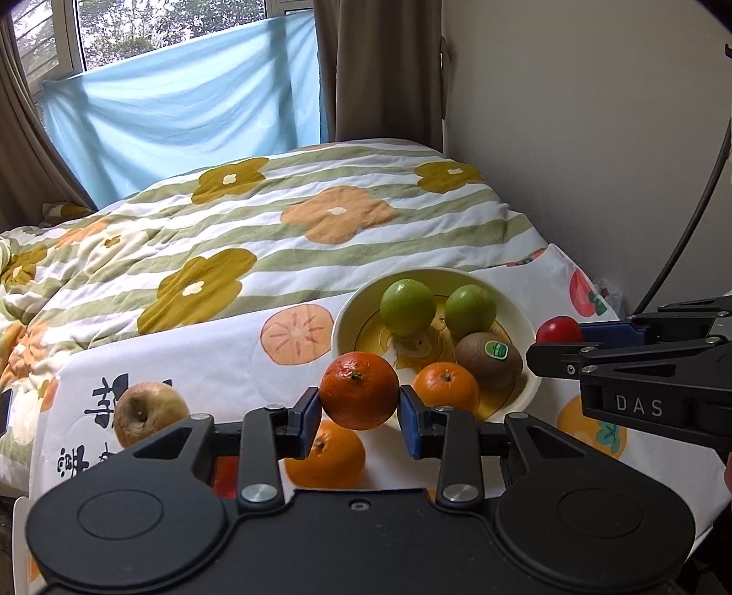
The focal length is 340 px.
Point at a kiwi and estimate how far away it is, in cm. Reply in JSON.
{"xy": [486, 356], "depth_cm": 27.7}
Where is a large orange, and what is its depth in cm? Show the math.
Position in the image: (359, 385)
Opposite edges: (356, 429), (362, 352)
Size in the image = √((362 − 356)² + (429 − 352)²) = 77 px
Real size ≈ 3.3 cm
Depth = focal length × real size / size in the image = 340 × 3.3 / 77 = 14.6 cm
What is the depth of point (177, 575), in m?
0.036
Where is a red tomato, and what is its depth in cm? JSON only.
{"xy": [560, 329], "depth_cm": 16.6}
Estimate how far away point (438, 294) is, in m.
0.375
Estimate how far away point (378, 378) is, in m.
0.138
